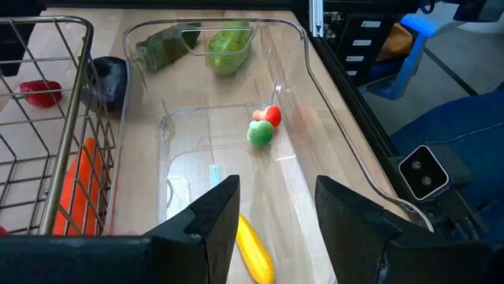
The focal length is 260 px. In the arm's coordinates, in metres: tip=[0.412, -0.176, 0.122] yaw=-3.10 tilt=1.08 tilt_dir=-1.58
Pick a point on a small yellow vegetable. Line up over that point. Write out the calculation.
Small yellow vegetable: pixel (256, 252)
Going straight down, the gripper lands at: (253, 271)
Offset right in the picture ~ 0.002 m
Offset up in the picture ~ 0.014 m
Picture right, in the arm's axes = (cos(yaw), sin(yaw)) = (cos(-3.10), sin(-3.10)) = (-0.999, -0.042)
Picture up, in the arm's axes = (-sin(yaw), cos(yaw)) = (0.042, -0.999)
Move = offset right * picture right + offset up * picture up = 0.002 * (-0.999, -0.042) + 0.014 * (0.042, -0.999) = (-0.001, -0.014) m
Target = tip + move = (0.412, -0.176) + (-0.001, -0.014) = (0.411, -0.190) m
Distance to move = sqrt((-0.001)**2 + (-0.014)**2) = 0.014 m
Lined up before moving (within 0.02 m)? 0.014 < 0.02, so yes
